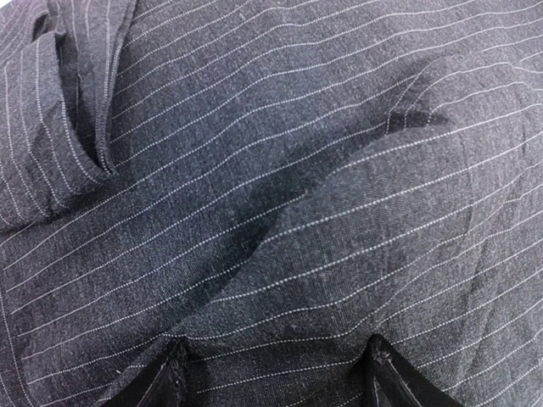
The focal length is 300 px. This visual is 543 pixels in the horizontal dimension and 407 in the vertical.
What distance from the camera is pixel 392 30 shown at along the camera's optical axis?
0.377 feet

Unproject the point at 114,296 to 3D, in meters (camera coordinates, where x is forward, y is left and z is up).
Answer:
(0.095, 0.057, -0.033)

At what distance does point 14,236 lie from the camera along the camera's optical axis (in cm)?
10.3

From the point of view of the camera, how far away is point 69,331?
0.092 m

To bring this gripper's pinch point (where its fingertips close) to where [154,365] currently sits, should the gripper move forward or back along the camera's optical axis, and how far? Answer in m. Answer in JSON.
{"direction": "back", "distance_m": 0.022}

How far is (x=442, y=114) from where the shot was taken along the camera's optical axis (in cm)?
9.7

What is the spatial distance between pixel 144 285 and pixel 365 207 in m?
0.078

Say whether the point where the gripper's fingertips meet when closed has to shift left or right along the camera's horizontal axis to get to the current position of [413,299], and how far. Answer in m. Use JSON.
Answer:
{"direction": "right", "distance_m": 0.047}

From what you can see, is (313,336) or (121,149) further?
(121,149)

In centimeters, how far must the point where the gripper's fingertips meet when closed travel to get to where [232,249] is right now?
3.9

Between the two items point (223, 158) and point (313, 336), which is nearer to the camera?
point (313, 336)

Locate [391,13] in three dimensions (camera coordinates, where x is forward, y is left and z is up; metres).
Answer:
(0.117, -0.058, 0.092)

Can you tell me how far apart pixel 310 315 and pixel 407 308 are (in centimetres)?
3.6

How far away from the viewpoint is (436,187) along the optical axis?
90 millimetres

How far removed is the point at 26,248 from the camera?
0.332 feet

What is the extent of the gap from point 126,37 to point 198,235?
105 mm

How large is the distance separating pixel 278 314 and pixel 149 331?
47mm

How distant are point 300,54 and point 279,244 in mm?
80

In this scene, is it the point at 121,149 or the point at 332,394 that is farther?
the point at 121,149

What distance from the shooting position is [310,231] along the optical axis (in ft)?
0.286

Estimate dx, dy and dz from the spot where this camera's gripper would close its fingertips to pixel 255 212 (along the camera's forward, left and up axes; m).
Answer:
(0.006, 0.007, 0.048)

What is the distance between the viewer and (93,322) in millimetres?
92

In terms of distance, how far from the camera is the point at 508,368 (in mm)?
76

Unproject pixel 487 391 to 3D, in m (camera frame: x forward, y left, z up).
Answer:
(0.076, -0.080, -0.070)
